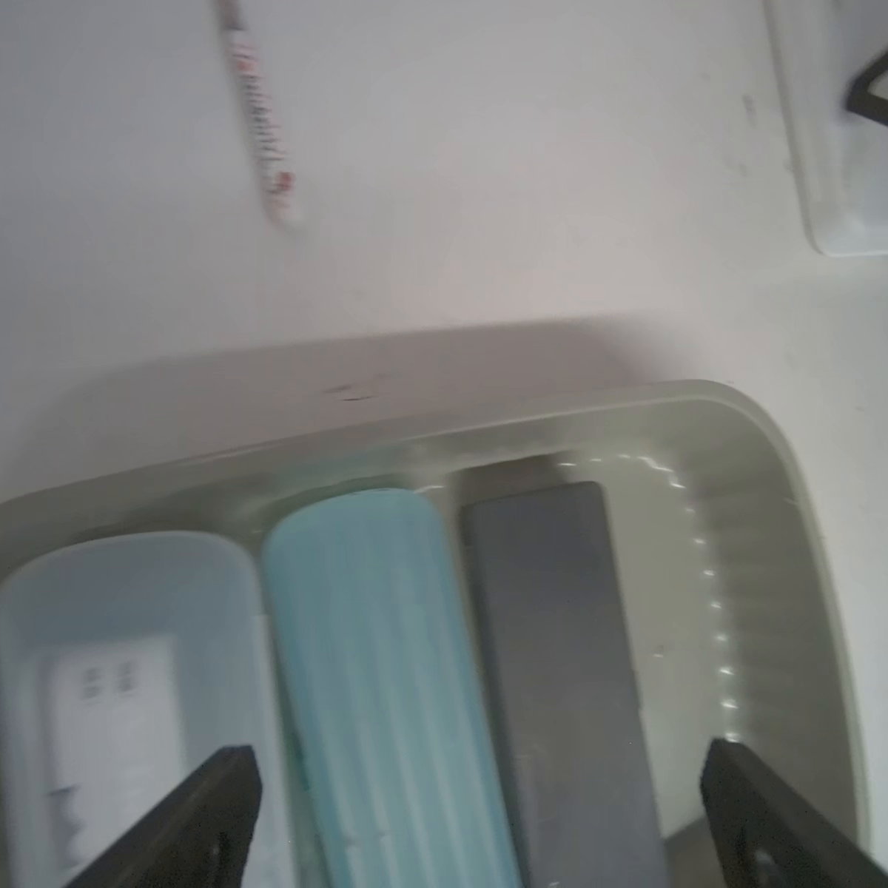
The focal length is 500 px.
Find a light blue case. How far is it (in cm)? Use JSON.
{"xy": [362, 587], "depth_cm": 20.3}
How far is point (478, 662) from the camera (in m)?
0.224
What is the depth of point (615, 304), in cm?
29.2
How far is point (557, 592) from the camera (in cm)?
23.3
